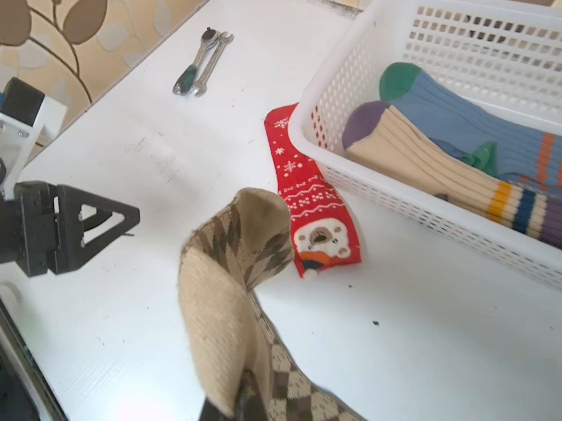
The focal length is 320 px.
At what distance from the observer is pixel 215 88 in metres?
0.54

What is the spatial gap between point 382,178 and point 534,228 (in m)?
0.18

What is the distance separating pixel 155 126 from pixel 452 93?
0.42 metres

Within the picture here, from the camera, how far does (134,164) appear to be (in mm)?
478

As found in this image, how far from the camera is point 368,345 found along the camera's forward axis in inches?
13.83

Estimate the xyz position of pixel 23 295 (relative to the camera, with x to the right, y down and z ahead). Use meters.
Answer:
(-0.362, 0.112, 0.392)

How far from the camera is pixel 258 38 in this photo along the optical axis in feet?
1.95

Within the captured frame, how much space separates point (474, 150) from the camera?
16.37 inches

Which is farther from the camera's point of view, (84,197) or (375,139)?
(375,139)

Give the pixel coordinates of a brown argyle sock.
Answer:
(216, 289)

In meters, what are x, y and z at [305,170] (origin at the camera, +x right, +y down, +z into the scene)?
(0.028, -0.049, 0.447)

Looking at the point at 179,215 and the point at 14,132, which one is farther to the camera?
the point at 179,215

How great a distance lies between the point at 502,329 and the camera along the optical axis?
1.169 ft

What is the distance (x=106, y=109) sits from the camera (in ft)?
1.78

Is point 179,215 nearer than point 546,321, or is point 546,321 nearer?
point 546,321

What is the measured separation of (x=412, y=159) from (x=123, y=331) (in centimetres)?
39.8

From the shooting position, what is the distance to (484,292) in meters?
0.37

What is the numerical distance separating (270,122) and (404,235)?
0.770 feet
